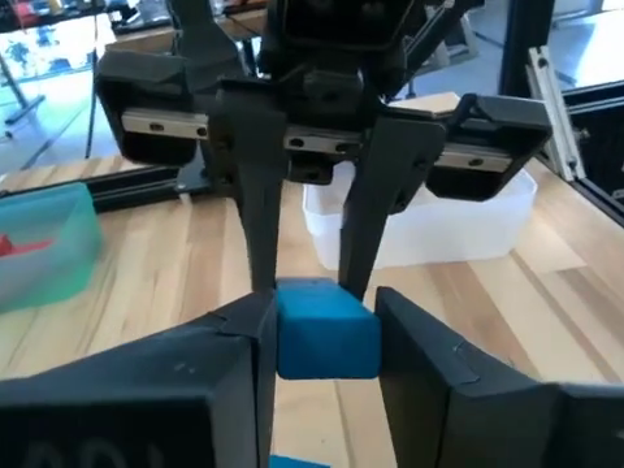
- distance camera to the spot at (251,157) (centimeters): 16.2
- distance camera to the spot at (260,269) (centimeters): 15.1
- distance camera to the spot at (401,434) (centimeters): 8.4
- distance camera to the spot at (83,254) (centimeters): 41.8
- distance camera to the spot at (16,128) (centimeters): 376.9
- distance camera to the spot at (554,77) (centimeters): 49.2
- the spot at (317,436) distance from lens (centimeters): 26.5
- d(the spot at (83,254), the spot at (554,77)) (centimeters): 55.0
